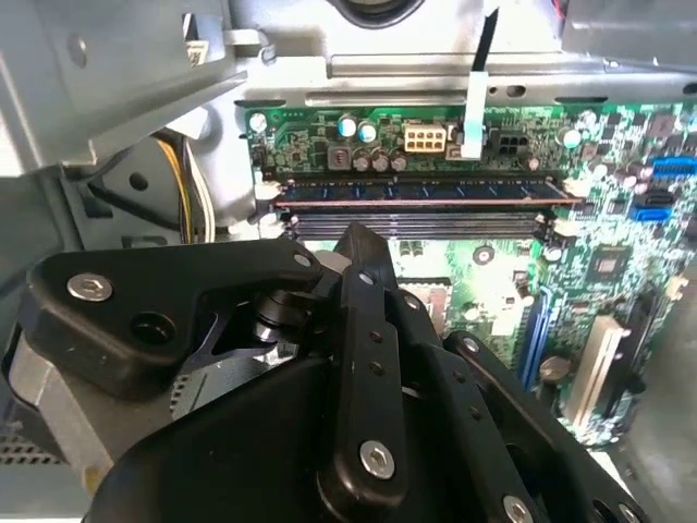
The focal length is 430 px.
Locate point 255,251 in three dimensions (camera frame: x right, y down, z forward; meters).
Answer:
(-0.022, -0.002, 0.104)

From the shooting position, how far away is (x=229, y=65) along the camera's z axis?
0.607 feet

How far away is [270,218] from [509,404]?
153 mm

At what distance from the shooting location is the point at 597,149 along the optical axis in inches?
8.28

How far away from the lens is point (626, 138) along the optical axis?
20.9cm

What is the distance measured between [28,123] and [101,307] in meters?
0.034

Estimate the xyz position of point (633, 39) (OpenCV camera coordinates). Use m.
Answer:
(0.100, -0.077, 0.149)

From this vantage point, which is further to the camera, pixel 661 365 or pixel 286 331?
pixel 661 365

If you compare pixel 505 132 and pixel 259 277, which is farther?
pixel 505 132

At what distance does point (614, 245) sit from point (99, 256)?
0.826ft

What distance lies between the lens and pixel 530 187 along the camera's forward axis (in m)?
0.200

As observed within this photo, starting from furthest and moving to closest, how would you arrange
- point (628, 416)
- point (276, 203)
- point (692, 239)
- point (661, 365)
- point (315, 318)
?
1. point (628, 416)
2. point (661, 365)
3. point (692, 239)
4. point (276, 203)
5. point (315, 318)

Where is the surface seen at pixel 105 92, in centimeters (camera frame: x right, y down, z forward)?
(-5.4, -3.7, 9.4)

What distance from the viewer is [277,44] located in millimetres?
202

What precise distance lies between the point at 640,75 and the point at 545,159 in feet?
0.190

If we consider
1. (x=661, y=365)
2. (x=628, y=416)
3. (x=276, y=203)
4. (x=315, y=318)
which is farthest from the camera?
(x=628, y=416)

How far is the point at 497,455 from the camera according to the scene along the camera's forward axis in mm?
73

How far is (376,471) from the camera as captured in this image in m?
0.061

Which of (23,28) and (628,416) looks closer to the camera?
(23,28)

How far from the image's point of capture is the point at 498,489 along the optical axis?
0.066 meters

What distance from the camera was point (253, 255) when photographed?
4.03 inches

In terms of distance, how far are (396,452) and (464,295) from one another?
0.199 m

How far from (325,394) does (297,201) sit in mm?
125
